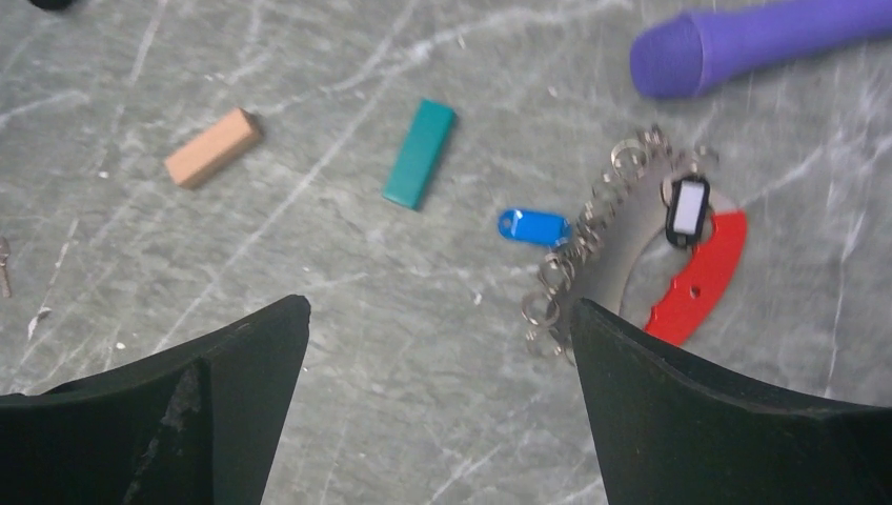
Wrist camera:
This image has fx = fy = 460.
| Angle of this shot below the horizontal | 79° |
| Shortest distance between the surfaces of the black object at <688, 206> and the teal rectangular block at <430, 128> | 15.1cm |
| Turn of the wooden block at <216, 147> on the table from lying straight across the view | 31° |
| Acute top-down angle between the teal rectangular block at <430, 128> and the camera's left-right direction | 67° |
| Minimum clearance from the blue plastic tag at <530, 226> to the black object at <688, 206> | 6.0cm |
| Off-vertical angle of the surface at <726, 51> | 58° |
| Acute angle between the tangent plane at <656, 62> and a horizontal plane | 56° |
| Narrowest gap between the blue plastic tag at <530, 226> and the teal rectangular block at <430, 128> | 5.6cm |
